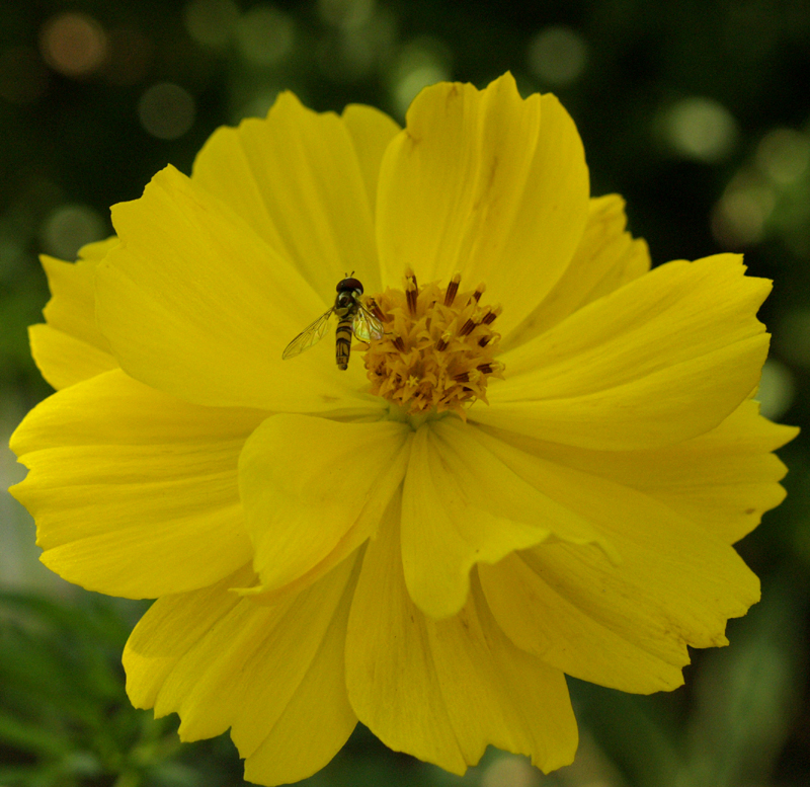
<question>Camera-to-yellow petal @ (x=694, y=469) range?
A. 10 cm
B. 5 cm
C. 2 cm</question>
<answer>A.</answer>
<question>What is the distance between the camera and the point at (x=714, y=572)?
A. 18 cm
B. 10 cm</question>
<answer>B.</answer>
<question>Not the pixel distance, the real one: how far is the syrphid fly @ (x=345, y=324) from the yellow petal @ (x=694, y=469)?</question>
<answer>3 cm</answer>
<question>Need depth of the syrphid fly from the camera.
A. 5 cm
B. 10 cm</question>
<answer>B.</answer>
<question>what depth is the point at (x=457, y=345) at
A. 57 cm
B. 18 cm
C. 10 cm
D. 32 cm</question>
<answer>C.</answer>
